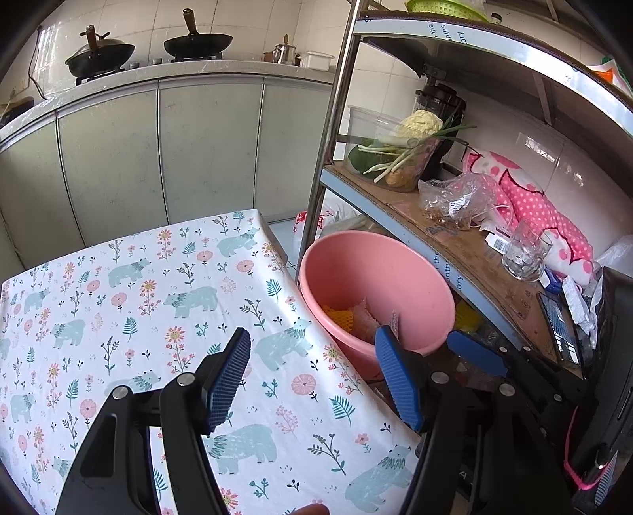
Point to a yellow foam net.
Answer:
(336, 317)

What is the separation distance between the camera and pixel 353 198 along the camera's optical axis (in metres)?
0.516

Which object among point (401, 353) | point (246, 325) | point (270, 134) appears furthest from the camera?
point (270, 134)

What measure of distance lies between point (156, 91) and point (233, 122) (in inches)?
12.97

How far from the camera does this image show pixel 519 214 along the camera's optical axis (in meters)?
0.426

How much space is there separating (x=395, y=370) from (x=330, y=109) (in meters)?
0.567

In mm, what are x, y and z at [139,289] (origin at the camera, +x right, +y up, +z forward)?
(-215, -24, 243)

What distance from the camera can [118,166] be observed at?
0.588 m

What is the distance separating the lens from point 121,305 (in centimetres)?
22.1

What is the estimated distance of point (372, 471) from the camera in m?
0.147

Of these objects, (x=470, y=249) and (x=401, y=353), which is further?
(x=470, y=249)

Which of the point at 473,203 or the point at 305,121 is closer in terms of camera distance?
the point at 473,203

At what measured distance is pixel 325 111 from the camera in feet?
3.042

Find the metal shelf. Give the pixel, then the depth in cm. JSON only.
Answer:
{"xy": [455, 246], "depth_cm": 36.8}

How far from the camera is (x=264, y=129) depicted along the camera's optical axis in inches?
33.48

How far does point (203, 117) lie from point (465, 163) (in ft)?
2.813

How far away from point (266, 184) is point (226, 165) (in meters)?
0.222

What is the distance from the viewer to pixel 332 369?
0.215 meters

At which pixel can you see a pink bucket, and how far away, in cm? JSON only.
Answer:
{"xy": [396, 273], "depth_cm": 41.3}

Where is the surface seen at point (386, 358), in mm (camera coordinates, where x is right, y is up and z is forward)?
(32, -40, 102)
